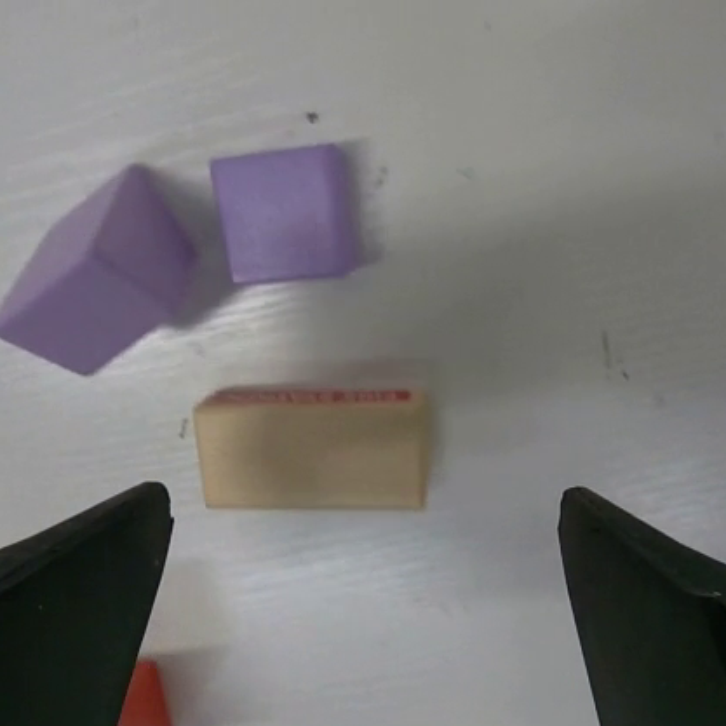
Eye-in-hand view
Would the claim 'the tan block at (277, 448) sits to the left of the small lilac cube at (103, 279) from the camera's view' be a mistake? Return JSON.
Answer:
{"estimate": "yes"}
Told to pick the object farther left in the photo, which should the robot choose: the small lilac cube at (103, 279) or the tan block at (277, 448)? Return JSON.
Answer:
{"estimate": "the small lilac cube"}
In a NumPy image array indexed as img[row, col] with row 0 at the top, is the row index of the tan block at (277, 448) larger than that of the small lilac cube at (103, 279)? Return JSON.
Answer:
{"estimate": "yes"}
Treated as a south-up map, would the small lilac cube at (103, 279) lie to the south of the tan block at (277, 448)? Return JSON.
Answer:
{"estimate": "yes"}
